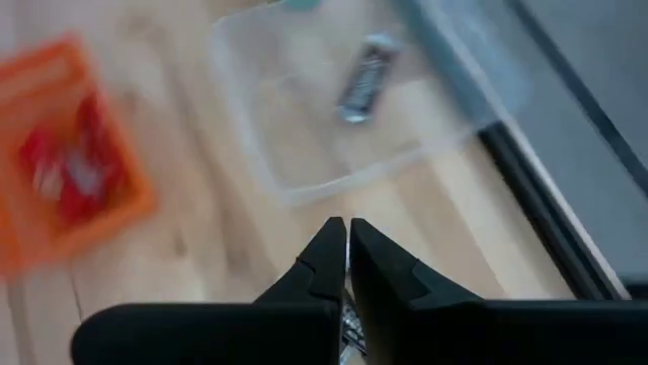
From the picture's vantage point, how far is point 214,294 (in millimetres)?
253

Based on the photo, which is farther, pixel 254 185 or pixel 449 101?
pixel 449 101

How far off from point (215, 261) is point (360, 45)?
0.242m

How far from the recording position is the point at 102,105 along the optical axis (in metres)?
0.242

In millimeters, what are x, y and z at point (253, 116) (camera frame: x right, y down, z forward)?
(-62, -59, 296)

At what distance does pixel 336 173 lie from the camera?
0.939 ft

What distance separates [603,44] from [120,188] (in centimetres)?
150.6

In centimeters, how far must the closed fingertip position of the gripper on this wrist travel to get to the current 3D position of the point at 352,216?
16.9

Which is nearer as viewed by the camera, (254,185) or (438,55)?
(254,185)

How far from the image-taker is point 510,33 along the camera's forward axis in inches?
43.12

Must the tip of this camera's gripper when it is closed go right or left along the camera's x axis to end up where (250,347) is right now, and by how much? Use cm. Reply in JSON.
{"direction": "left", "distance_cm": 1.9}

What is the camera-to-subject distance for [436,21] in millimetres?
302

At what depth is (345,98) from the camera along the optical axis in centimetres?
30.4

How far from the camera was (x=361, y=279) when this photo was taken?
8.6cm

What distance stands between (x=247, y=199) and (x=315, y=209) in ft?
0.188

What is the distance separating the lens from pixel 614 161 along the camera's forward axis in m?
0.993

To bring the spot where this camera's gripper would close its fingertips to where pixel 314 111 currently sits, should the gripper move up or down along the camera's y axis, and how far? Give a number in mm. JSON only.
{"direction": "up", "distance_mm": 83}

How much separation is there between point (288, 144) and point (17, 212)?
0.220 metres

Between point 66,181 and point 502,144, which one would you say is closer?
point 66,181

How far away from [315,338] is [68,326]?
0.290 metres

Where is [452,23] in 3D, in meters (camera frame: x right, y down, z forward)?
(0.115, -0.139, 0.289)

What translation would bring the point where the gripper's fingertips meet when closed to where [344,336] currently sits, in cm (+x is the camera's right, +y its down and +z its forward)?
(0.6, 9.6, 13.3)

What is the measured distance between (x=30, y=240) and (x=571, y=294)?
0.436m

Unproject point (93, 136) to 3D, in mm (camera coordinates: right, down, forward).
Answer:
(-179, -35, 255)

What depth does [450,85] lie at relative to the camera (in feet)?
1.017
